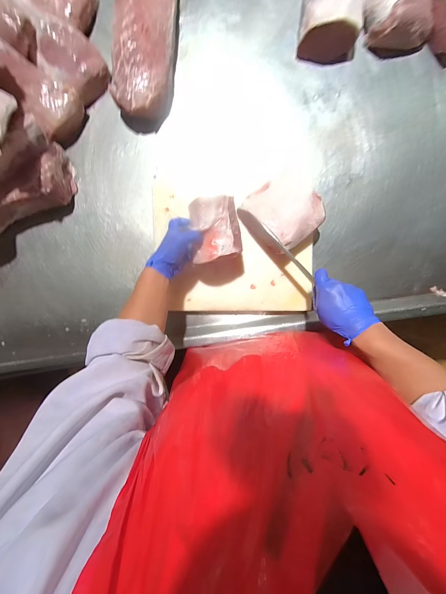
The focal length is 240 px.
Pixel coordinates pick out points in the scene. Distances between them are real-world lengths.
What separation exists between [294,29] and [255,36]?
0.091 m

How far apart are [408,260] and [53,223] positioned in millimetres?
890

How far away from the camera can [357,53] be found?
56.5 cm

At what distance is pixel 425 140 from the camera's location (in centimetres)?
56.2

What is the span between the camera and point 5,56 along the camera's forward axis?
521 mm

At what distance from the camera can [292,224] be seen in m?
0.485

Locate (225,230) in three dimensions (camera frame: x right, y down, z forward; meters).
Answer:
(0.005, -0.129, 0.470)

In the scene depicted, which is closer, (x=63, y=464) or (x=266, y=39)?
(x=63, y=464)

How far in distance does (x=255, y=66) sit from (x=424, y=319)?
1598mm

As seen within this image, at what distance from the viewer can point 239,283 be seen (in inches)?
22.88

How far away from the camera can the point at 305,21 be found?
0.528 meters

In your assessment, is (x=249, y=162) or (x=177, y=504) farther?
(x=249, y=162)

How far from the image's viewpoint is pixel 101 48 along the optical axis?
0.584 m

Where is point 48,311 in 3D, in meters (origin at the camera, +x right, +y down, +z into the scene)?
(-0.449, 0.038, 0.625)

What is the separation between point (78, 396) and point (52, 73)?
733 mm

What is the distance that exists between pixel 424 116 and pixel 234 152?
1.462 feet

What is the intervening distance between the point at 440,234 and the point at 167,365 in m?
0.685

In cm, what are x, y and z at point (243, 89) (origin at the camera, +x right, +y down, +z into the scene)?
(5.1, -50.8, 59.4)

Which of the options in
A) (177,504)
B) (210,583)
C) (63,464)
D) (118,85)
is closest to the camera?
(210,583)

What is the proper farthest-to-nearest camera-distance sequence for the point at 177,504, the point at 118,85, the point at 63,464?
the point at 118,85
the point at 63,464
the point at 177,504

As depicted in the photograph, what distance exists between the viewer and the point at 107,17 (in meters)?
0.602

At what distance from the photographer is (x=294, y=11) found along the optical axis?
55.6 centimetres

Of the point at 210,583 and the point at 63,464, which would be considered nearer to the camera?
the point at 210,583
